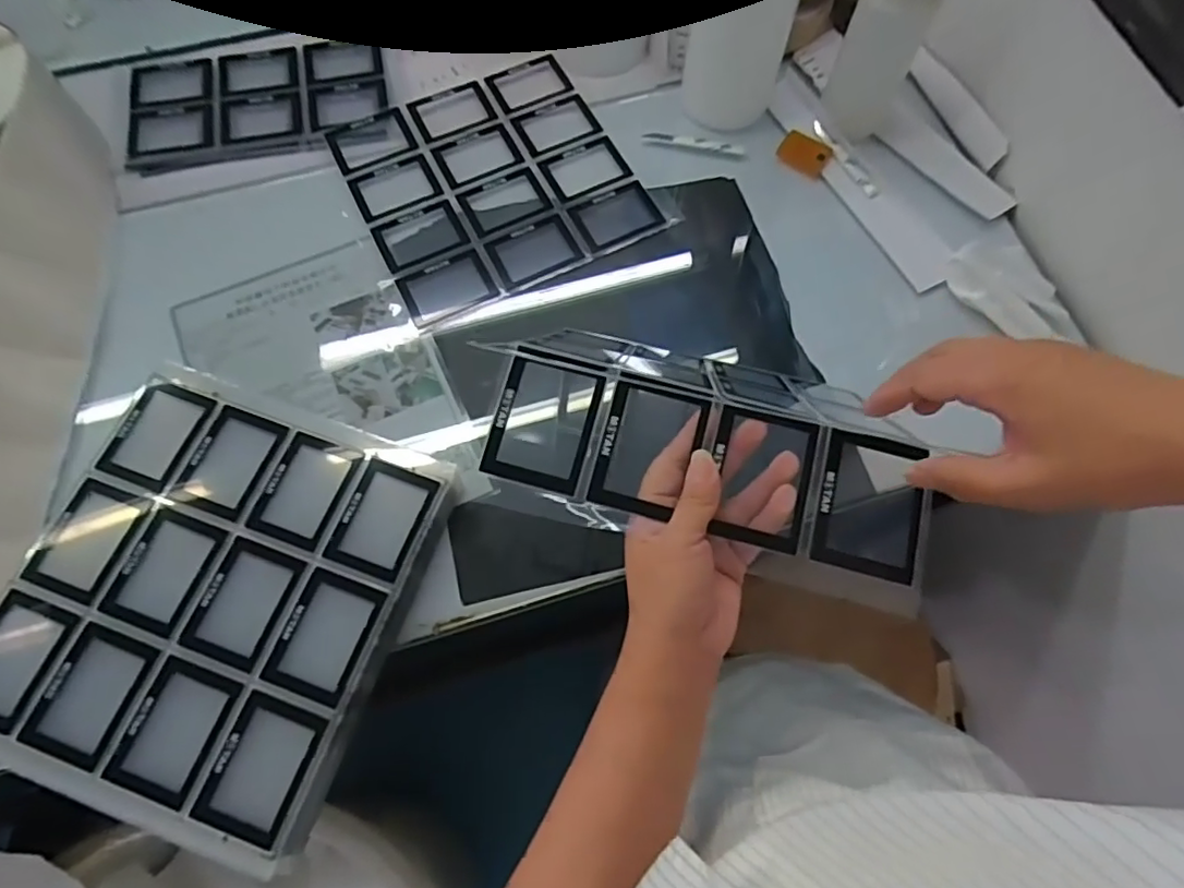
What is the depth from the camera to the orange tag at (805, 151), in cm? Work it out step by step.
Opposite edges: (782, 140), (826, 165)
Actual size across the line of sight ~ 5.5 cm
Size in the image = sqrt((826 - 782)**2 + (165 - 140)**2) = 51 px
Focal length ~ 650 px
Distance = focal length * actual size / size in the image = 650 * 5.5 / 51 = 70.1 cm
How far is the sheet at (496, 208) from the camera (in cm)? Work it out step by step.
Opposite edges: (372, 239), (602, 126)
Actual size across the line of sight ~ 26.7 cm
Size in the image = sqrt((602 - 372)**2 + (239 - 126)**2) = 256 px
Distance = focal length * actual size / size in the image = 650 * 26.7 / 256 = 67.8 cm
